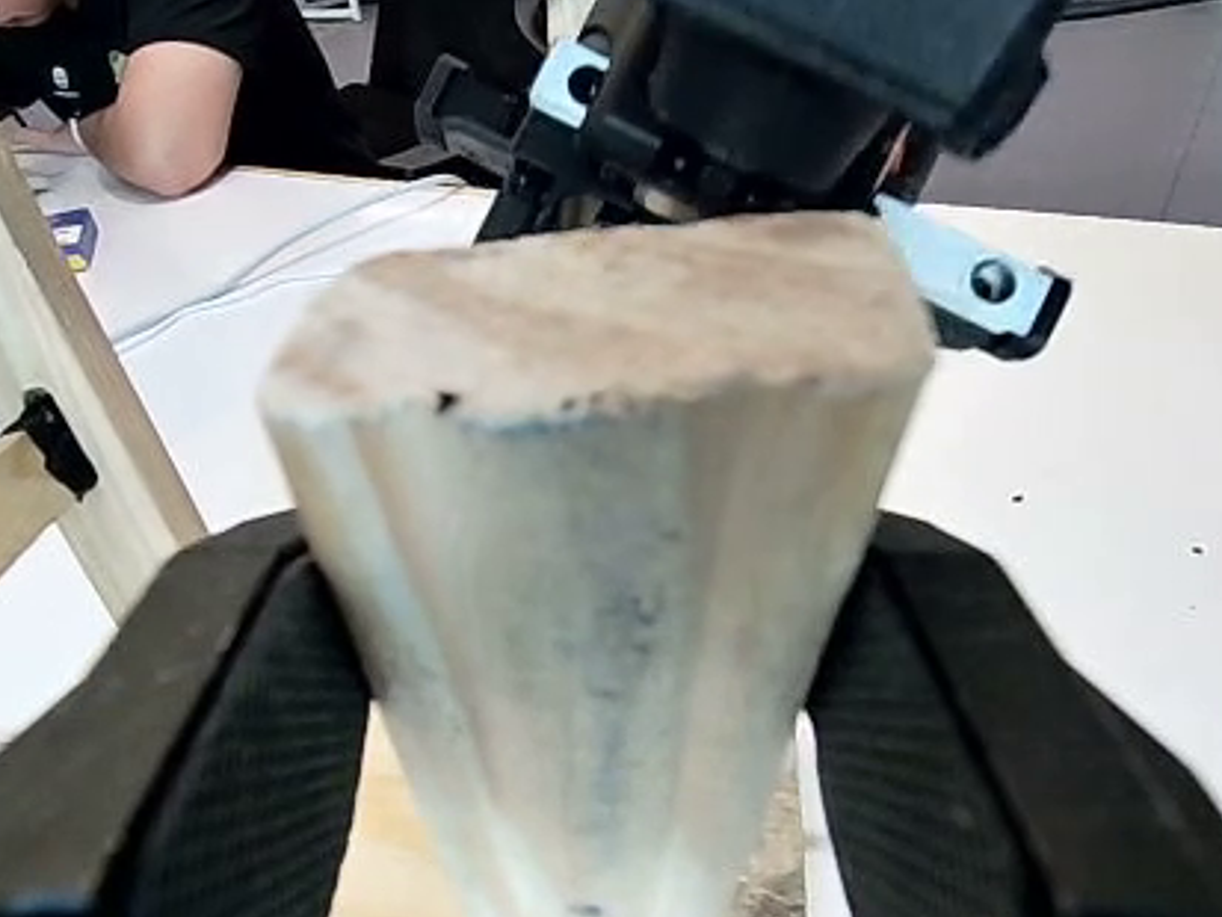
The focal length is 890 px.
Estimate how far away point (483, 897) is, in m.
0.115
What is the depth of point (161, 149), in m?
0.863
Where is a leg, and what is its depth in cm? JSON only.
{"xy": [605, 542], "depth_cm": 6.6}
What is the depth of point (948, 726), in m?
0.061
